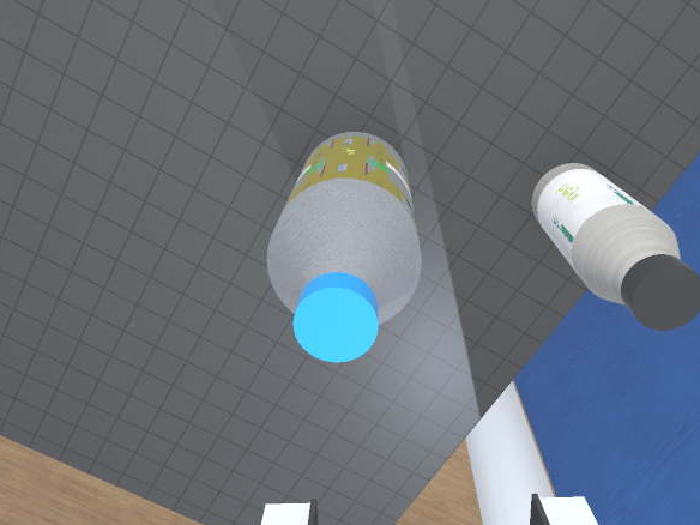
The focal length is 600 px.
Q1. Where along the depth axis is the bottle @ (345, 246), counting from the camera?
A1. Approx. 0.233m

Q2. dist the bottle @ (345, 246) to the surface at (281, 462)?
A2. Approx. 0.293m

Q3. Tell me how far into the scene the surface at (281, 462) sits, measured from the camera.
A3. Approx. 0.471m

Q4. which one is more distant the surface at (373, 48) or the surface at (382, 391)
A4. The surface at (382, 391)

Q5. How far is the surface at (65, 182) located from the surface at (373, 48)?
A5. Approx. 0.213m

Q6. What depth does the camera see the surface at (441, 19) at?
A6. Approx. 0.342m

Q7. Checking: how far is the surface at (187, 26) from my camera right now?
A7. Approx. 0.350m

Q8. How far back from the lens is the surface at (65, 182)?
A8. Approx. 0.390m

